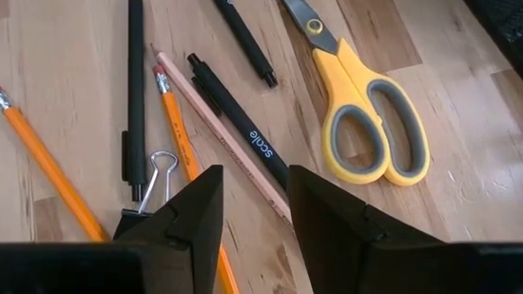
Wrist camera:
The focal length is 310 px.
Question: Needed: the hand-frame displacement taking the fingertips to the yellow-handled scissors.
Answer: I can touch the yellow-handled scissors with my fingertips by moving 2.6 inches to the right, 0.5 inches up and 3.7 inches forward.

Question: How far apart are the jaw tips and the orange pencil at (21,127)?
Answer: The orange pencil at (21,127) sits 5.8 inches from the gripper's fingertips.

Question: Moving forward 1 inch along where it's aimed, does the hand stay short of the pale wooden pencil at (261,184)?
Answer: Yes.

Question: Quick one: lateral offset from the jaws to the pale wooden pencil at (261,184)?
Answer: Measured left/right from the fingertips, the pale wooden pencil at (261,184) sits 0.3 inches to the right.

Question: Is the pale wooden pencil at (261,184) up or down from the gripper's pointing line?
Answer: To aim directly at the pale wooden pencil at (261,184), the end effector must shift, in its own frame, down.

